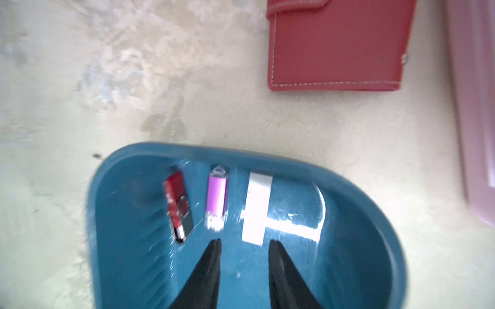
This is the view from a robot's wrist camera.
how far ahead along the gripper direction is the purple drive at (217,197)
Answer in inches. ~2.1 inches
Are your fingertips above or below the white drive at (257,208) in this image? below
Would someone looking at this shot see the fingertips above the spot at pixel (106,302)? yes
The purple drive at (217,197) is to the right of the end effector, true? no
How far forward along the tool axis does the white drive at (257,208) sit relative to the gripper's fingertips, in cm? ~5.0 centimetres
